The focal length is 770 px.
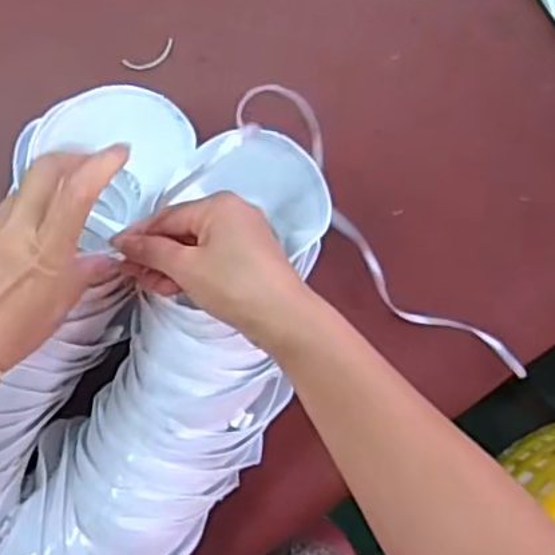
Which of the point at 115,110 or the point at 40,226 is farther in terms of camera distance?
the point at 115,110

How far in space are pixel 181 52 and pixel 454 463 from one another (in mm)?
428

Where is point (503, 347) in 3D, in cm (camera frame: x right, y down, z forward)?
(19.6, 6.0, 66.8)

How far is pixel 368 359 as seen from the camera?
1.424ft

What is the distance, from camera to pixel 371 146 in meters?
0.683

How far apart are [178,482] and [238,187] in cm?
21.3

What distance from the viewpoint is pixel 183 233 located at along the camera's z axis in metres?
0.498

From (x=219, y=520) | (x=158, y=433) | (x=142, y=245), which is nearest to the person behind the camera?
(x=142, y=245)

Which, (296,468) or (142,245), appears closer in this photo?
(142,245)

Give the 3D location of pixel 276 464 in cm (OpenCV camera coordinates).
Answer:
(0.0, 15.4, 65.3)

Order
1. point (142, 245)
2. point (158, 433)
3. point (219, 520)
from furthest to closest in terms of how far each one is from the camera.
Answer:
point (219, 520)
point (158, 433)
point (142, 245)

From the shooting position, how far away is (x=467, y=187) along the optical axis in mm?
683

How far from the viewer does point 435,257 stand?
26.52 inches

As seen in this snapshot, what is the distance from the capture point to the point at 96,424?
1.953ft

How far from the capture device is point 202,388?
1.816 ft

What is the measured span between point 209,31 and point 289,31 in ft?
0.233

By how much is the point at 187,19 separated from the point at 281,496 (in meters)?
0.418

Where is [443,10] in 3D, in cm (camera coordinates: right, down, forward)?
(15.2, -24.5, 68.6)

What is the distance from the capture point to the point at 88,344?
0.586 m

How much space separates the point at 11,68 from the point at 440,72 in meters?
0.379

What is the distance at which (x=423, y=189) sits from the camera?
2.242ft

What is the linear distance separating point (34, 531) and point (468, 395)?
365mm

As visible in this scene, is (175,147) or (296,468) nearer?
(175,147)
